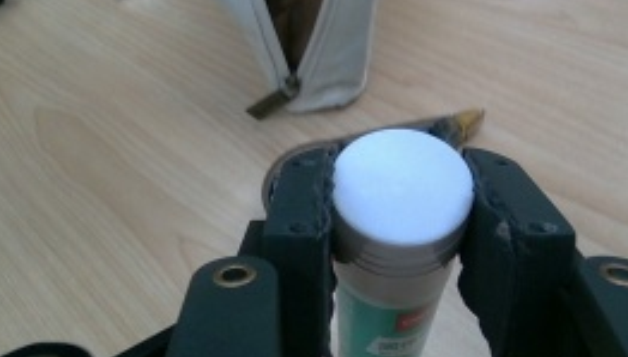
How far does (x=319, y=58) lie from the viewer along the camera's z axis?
0.731ft

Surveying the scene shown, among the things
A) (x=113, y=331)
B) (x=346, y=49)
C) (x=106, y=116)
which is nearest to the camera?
(x=113, y=331)

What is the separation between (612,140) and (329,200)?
0.601 feet

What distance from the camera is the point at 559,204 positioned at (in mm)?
202

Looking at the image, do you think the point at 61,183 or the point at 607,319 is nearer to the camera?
the point at 607,319

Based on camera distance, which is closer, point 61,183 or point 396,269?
point 396,269

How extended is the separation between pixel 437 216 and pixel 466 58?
0.199 meters

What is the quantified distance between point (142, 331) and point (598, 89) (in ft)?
0.733

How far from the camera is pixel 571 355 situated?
0.071m

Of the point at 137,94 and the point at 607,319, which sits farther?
the point at 137,94

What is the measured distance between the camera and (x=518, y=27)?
27.2 centimetres

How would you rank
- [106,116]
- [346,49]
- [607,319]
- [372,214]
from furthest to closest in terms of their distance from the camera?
1. [106,116]
2. [346,49]
3. [372,214]
4. [607,319]

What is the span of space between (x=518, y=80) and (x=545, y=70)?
0.051ft

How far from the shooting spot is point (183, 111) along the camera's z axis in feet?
0.876

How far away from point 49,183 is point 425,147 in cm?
21.1

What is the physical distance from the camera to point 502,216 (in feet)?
0.249

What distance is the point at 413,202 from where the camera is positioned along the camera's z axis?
0.088m

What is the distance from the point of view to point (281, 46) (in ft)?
0.722

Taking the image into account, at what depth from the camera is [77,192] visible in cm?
24.3

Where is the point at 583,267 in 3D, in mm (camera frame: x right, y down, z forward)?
(37, 12, 69)

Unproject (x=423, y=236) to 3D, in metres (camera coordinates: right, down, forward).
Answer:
(0.018, 0.009, 0.083)

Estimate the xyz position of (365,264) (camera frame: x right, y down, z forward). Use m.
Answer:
(0.009, 0.015, 0.089)

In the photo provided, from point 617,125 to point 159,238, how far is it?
8.03 inches
